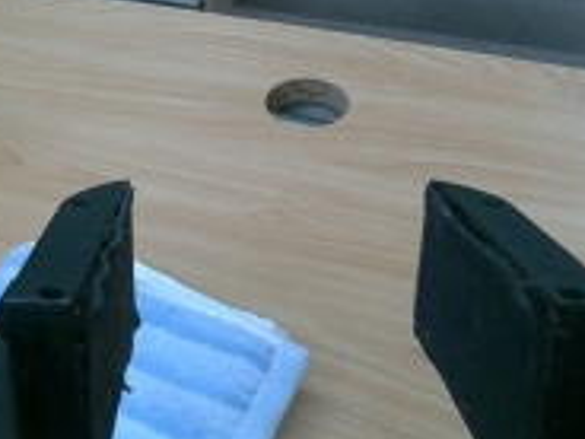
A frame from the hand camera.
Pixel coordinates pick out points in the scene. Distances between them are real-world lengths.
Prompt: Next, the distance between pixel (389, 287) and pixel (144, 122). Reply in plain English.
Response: Pixel (144, 122) lies at a distance from pixel (389, 287) of about 174 mm.

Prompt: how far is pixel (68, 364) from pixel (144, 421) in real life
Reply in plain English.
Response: A straight line from pixel (144, 421) to pixel (68, 364) would be 182 mm long.

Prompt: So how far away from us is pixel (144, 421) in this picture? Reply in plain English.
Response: The scene depth at pixel (144, 421) is 242 mm.

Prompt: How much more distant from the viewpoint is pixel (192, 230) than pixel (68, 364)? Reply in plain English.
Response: The front-to-back separation from pixel (68, 364) back to pixel (192, 230) is 261 mm.

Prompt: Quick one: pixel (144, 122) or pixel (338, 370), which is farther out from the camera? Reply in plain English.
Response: Depth comparison of pixel (338, 370) and pixel (144, 122): the farther is pixel (144, 122).

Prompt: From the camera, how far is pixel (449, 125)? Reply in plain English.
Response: The camera sees pixel (449, 125) at a depth of 395 mm.

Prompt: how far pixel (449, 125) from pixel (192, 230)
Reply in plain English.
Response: The distance from pixel (449, 125) to pixel (192, 230) is 160 mm.

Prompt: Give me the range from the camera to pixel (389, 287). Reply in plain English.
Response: The distance from the camera to pixel (389, 287) is 311 mm.

